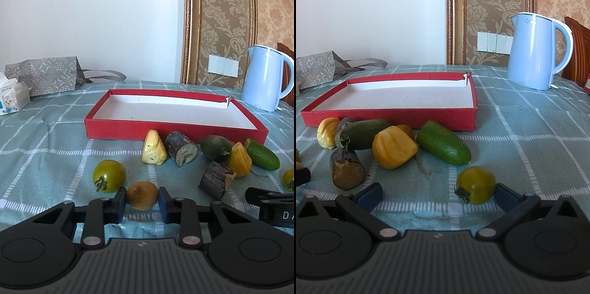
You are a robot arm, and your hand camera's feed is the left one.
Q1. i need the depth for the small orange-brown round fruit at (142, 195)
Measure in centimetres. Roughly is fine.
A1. 13 cm

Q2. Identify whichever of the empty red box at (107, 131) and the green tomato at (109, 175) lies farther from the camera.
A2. the empty red box

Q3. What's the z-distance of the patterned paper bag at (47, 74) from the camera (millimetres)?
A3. 452 mm

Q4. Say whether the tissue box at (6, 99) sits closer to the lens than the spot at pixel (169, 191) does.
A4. no

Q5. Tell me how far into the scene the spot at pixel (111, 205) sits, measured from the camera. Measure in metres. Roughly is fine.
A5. 0.10 m

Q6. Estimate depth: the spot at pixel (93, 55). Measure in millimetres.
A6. 703 mm

